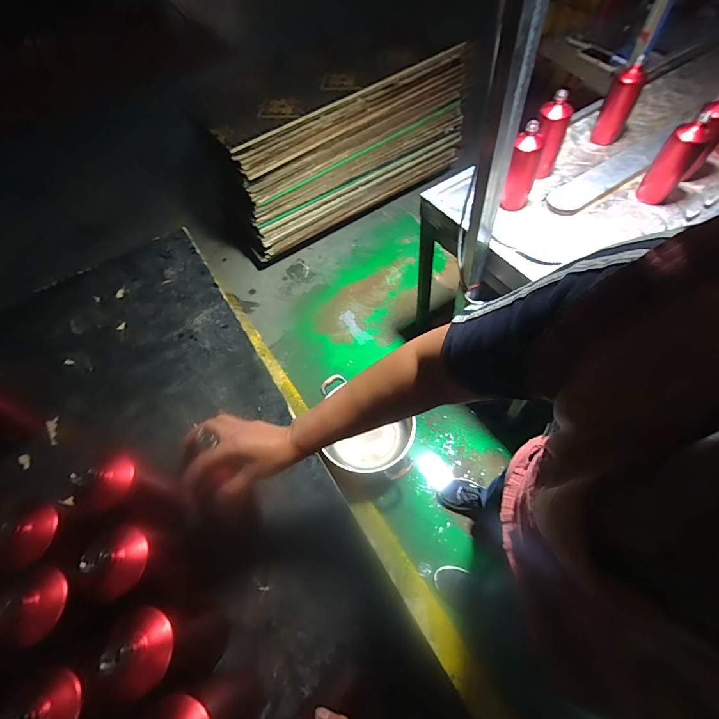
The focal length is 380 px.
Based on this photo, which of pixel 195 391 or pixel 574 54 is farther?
pixel 574 54

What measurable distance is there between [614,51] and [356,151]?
3.973ft

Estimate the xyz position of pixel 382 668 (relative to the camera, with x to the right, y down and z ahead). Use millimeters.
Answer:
(31, 417, 510)

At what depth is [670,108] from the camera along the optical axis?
3.919 ft

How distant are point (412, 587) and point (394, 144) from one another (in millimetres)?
1897

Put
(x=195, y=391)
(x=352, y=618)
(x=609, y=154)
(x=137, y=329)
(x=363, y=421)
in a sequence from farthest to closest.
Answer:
(x=609, y=154), (x=137, y=329), (x=195, y=391), (x=352, y=618), (x=363, y=421)

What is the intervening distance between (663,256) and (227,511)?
60.0 centimetres

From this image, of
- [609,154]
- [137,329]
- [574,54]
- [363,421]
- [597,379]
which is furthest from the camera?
[574,54]

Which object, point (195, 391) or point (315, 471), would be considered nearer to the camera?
point (315, 471)

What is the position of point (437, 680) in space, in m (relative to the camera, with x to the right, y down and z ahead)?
(0.106, 0.435, 0.513)

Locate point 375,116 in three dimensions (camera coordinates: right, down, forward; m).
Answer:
(0.074, -1.104, 1.716)

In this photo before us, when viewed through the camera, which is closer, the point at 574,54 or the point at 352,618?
the point at 352,618

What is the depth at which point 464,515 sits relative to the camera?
1.251 meters

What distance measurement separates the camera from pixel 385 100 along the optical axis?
1.696 m

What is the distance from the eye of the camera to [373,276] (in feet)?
6.105

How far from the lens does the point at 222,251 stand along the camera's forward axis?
201.5 cm

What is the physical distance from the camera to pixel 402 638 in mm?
548

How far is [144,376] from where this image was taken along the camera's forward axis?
29.83 inches

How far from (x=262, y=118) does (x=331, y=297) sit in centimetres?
77.8

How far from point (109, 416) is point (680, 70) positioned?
194.9 centimetres

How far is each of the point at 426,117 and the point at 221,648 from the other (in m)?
2.175

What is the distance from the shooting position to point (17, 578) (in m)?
0.429

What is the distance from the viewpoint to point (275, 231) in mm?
1743
